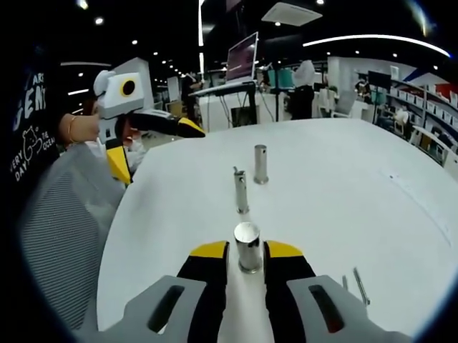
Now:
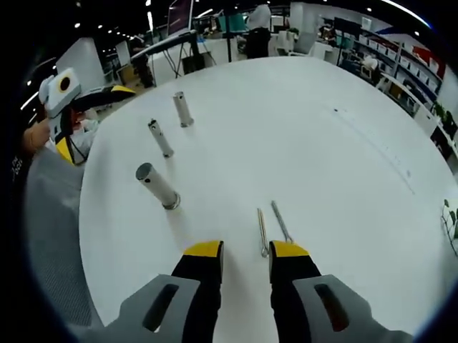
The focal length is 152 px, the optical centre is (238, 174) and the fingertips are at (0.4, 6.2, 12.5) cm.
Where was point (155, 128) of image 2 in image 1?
[243, 180]
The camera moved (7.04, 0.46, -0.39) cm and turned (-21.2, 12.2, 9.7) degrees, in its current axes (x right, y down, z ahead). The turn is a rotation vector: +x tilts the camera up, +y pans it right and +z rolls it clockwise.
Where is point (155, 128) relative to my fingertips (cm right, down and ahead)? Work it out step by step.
Same point in image 1: (243, 180)
Lens distortion: too large to triangulate
Estimated depth ≈ 16.8 cm
Right of the camera ≈ -10.7 cm
Down from the camera ≈ -6.0 cm
Offset = (right, down, depth) − fingertips = (-10.7, -6.0, 16.8) − (0.4, 6.2, 12.5) = (-11.1, -12.2, 4.3) cm
Would closing now pinch that exact spot? no
